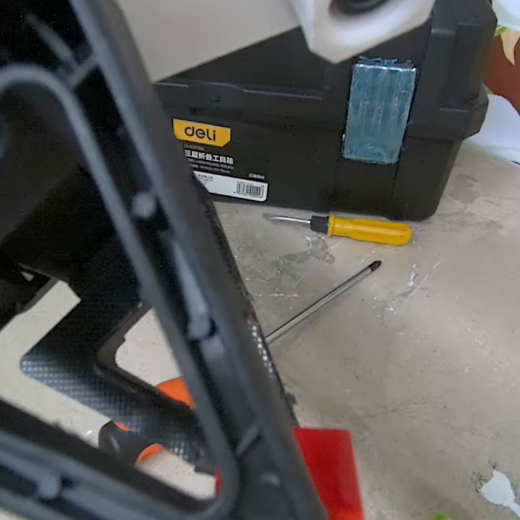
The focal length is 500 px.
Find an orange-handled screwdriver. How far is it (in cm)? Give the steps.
Pixel: (365, 229)
Endpoints: (266, 217), (411, 236)
Span in pixels = sqrt((411 - 266)**2 + (236 - 217)**2) = 146 px
Physical span ~ 13.1 cm
Distance = focal length * physical span / span in pixels = 500 * 13.1 / 146 = 44.9 cm
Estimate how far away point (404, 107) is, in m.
0.372
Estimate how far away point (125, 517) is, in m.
0.062
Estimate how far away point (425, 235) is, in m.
0.453
